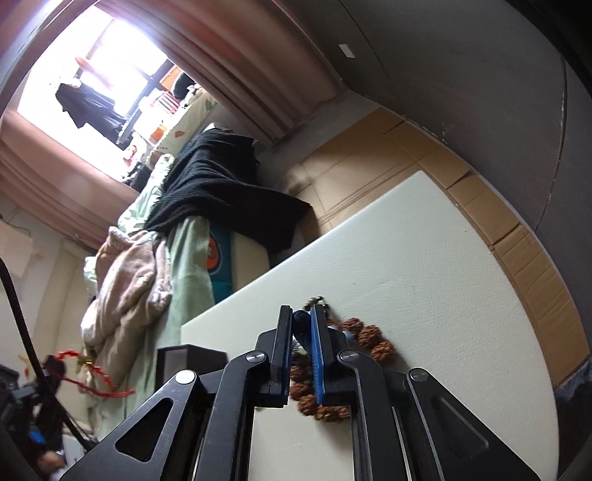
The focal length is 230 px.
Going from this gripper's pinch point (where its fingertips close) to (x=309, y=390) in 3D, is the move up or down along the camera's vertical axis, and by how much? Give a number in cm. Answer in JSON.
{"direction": "down", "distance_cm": 7.6}

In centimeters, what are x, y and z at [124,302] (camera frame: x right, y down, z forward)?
(-43.4, 11.9, 43.5)

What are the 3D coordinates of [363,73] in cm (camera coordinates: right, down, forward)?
(31.7, -89.5, 82.9)

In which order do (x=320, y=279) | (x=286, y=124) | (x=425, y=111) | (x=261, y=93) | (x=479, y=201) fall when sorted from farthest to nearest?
(x=286, y=124) → (x=261, y=93) → (x=425, y=111) → (x=479, y=201) → (x=320, y=279)

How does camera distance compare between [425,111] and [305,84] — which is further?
[305,84]

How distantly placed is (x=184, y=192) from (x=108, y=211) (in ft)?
4.92

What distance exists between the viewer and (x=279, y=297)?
25.3 cm

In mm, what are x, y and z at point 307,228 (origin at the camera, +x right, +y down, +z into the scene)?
(33, -109, 928)

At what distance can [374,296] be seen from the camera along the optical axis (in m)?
0.18

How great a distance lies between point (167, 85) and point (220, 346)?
2385 millimetres

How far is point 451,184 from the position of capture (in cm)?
60.3

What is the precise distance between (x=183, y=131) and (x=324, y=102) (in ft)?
3.20

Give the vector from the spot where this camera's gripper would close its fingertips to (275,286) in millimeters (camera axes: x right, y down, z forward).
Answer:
(-29, 0, 135)

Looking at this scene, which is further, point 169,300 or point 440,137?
point 440,137

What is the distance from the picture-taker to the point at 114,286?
45.9 cm

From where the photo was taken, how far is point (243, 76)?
0.99m

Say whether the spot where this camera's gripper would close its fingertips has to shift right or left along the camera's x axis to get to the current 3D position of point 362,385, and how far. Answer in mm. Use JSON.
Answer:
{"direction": "right", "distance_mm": 19}

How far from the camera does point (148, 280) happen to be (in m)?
0.46

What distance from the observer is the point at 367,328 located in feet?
0.54

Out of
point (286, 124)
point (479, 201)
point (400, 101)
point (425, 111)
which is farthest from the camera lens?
point (286, 124)

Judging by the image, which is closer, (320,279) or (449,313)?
(449,313)

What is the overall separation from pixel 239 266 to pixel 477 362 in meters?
0.63

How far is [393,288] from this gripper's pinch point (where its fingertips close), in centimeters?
9.2

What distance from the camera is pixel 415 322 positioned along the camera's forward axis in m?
0.15

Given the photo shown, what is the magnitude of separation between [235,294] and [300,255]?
0.377 feet

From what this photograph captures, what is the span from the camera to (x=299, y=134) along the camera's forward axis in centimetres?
133.5

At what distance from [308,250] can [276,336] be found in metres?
0.17
